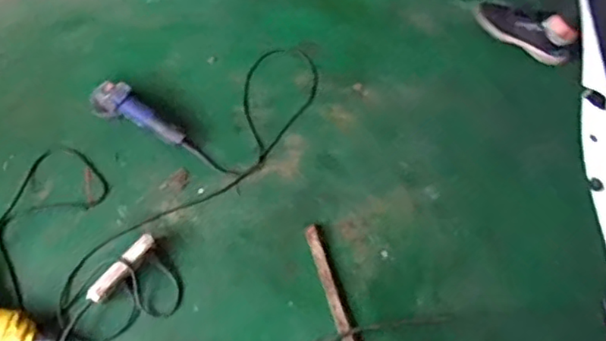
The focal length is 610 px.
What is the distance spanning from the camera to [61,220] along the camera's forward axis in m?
1.488

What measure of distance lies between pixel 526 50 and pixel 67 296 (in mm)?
1355

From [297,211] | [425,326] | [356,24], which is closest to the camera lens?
[425,326]

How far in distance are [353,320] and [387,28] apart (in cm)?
96.8

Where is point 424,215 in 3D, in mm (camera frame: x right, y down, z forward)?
(299, 109, 1489)

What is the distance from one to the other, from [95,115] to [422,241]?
0.901 metres

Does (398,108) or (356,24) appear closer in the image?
(398,108)

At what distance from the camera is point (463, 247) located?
4.711ft

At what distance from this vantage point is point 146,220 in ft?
4.897

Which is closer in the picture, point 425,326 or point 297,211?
point 425,326

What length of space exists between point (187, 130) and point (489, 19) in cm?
91.0

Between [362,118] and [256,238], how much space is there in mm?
436

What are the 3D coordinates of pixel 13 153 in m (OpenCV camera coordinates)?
(-0.735, -0.044, 1.573)

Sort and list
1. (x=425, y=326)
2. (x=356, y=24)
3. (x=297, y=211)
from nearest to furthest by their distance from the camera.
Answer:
1. (x=425, y=326)
2. (x=297, y=211)
3. (x=356, y=24)

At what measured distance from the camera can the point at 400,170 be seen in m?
1.555

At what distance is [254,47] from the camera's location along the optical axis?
6.081ft

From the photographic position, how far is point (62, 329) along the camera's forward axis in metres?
1.353

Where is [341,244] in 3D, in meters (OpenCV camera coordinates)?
(0.093, 0.176, 1.459)

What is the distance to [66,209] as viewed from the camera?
1.503m

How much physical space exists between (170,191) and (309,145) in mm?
373

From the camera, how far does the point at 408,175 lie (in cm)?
154.7

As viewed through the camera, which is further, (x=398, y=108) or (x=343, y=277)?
(x=398, y=108)

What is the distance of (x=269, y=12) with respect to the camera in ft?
6.234
